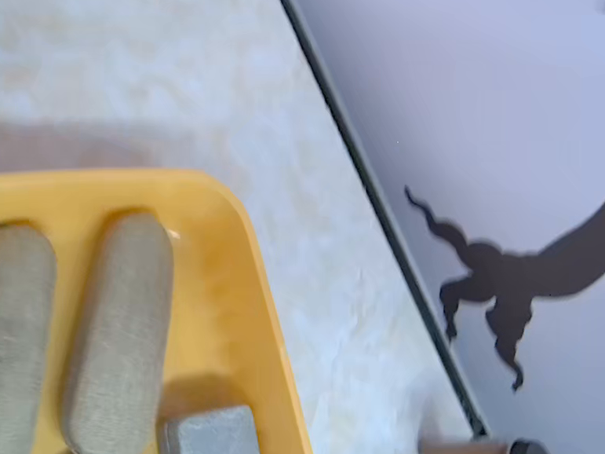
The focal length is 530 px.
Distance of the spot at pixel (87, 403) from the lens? Around 31.8 cm
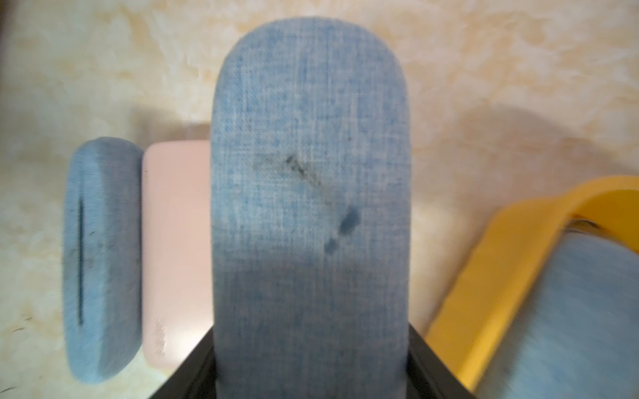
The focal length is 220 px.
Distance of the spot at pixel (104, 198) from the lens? Around 15.3 cm
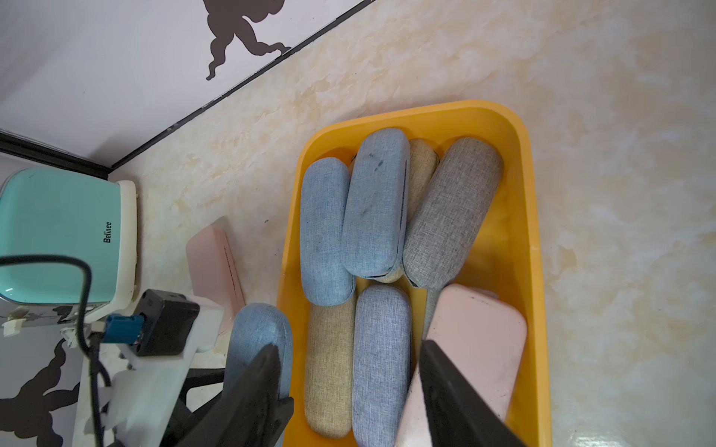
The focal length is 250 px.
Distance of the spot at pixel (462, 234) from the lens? Around 24.2 cm
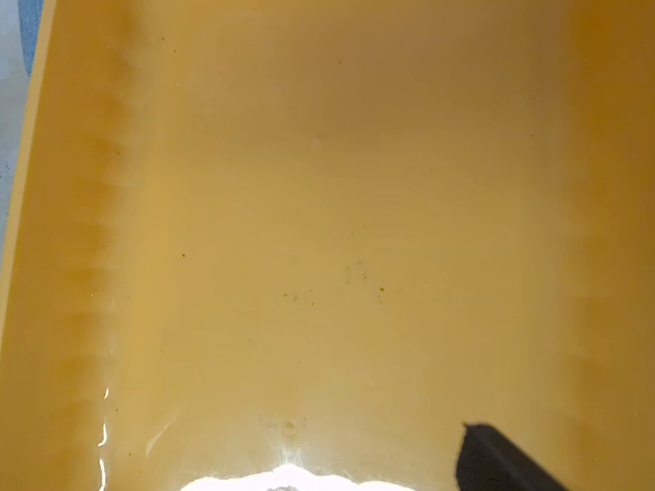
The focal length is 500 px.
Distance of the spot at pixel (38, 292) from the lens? Around 22.2 cm
